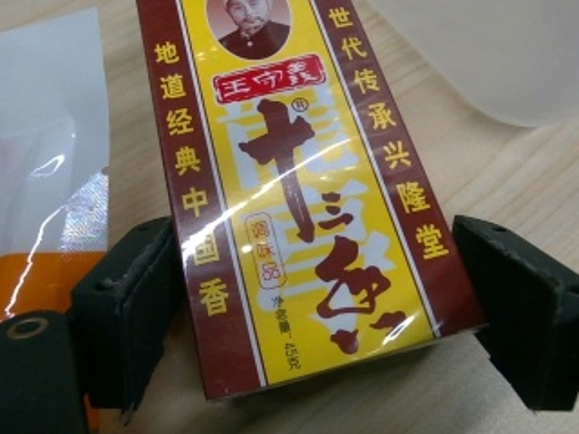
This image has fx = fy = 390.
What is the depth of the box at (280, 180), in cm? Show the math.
True size ≈ 5.8 cm
Edge pixels: (170, 201), (416, 156)
Apparent size = √((416 − 170)² + (201 − 156)²) = 250 px
Depth = focal length × true size ÷ apparent size = 390 × 5.8 ÷ 250 = 9.0 cm
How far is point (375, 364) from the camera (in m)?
0.10
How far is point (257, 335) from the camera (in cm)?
8.2
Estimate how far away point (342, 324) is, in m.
0.08
